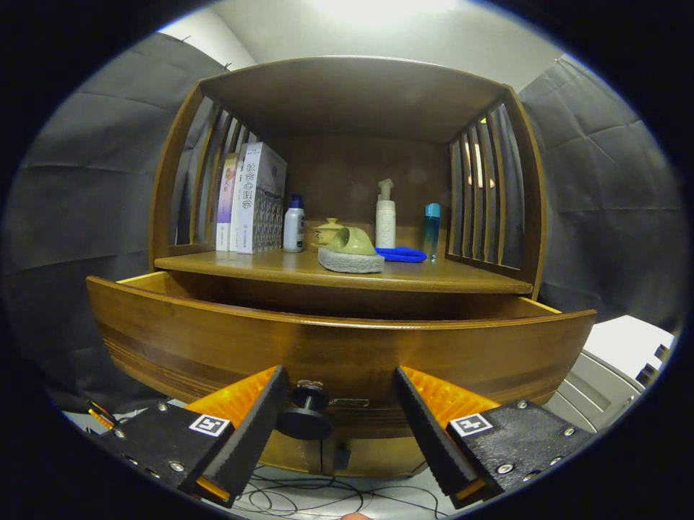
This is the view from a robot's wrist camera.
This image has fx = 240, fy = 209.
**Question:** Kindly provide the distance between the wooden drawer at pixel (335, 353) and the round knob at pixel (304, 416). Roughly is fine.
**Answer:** 0.05 m

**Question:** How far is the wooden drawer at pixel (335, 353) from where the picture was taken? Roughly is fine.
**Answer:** 0.13 m

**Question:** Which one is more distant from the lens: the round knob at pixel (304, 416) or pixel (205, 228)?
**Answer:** pixel (205, 228)

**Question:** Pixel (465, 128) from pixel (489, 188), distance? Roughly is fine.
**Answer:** 0.21 m

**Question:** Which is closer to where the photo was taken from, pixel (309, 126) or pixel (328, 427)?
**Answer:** pixel (328, 427)

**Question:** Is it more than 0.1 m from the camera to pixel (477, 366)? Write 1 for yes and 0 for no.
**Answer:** 1

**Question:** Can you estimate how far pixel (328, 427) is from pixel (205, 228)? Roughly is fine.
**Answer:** 0.44 m

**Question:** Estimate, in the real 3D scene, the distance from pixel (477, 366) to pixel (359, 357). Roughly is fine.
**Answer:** 0.09 m

